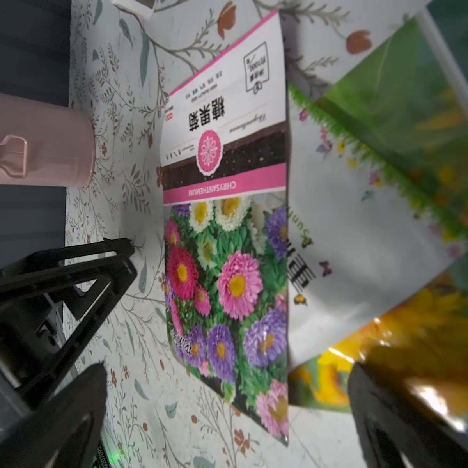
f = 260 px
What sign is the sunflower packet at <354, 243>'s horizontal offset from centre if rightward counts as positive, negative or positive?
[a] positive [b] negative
[a] positive
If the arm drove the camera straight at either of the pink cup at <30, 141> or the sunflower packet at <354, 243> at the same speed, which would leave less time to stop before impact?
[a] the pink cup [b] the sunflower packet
[b] the sunflower packet
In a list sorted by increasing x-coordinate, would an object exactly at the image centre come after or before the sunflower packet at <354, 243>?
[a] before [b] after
[a] before
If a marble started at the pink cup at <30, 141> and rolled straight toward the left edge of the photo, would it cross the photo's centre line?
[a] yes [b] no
[b] no
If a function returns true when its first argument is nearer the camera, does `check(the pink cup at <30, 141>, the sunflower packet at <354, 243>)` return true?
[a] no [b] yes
[a] no
